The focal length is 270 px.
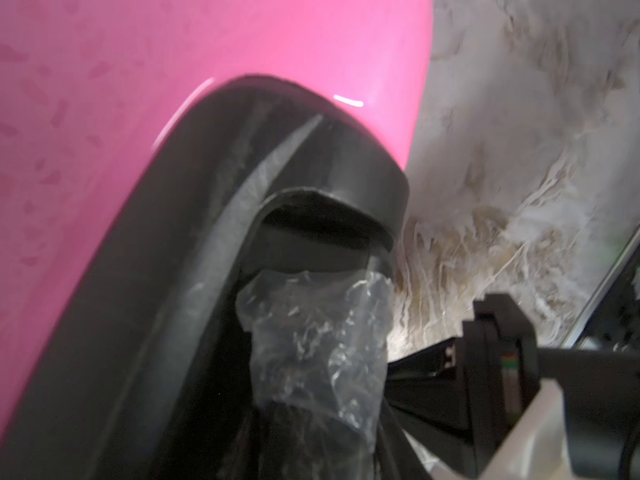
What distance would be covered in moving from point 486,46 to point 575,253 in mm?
252

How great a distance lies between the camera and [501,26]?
33.5 cm

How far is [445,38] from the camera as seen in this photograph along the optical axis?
325 mm

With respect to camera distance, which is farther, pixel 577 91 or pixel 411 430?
pixel 577 91

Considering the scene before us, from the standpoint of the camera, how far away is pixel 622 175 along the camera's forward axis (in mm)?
339

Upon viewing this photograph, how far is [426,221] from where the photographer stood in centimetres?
30.3

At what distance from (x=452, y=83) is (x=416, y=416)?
32.9 cm

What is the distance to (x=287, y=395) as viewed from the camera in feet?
0.198

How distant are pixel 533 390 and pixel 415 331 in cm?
17.6

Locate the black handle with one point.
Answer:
[306, 174]

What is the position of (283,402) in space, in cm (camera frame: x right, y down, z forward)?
(-0.8, 3.4, 5.9)

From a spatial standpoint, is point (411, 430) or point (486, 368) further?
point (411, 430)

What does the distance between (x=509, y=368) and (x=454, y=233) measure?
0.204 metres

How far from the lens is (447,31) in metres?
0.325

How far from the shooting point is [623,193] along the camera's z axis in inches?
13.29

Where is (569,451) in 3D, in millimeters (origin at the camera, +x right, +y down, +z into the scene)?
(109, 86, 118)

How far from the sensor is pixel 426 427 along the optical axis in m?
0.145

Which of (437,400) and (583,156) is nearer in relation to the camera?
(437,400)
